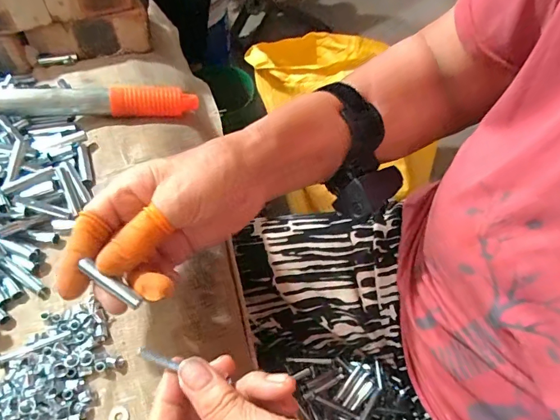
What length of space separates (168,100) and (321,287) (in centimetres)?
25.2

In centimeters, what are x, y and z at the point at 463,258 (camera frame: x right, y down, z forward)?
(12.4, 3.5, 29.3)

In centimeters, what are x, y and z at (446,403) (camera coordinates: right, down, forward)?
(13.7, 16.3, 34.0)

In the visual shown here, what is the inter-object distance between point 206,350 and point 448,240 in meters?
0.19

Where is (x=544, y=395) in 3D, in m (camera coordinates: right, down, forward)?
(0.165, 0.118, 0.264)

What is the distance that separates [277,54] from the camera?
2.826 feet

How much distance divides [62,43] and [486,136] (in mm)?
451

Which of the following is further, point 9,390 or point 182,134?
point 182,134

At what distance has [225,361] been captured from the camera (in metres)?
0.23

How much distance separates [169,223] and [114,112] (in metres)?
0.21

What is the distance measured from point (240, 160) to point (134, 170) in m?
0.07

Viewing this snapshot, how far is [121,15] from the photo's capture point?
0.46 metres

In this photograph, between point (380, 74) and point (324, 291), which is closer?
point (380, 74)

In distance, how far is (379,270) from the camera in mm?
438

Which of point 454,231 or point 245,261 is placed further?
point 245,261

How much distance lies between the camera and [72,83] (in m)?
0.46

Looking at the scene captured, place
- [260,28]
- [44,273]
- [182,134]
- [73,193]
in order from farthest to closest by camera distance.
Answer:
[260,28]
[182,134]
[73,193]
[44,273]

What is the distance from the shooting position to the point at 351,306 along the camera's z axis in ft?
1.43

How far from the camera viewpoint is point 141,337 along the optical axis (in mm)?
283

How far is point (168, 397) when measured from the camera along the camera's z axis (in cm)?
20.3

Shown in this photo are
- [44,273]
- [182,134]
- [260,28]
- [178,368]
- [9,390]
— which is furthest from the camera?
[260,28]

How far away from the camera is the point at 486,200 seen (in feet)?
0.93

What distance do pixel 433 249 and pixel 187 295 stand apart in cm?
19.4
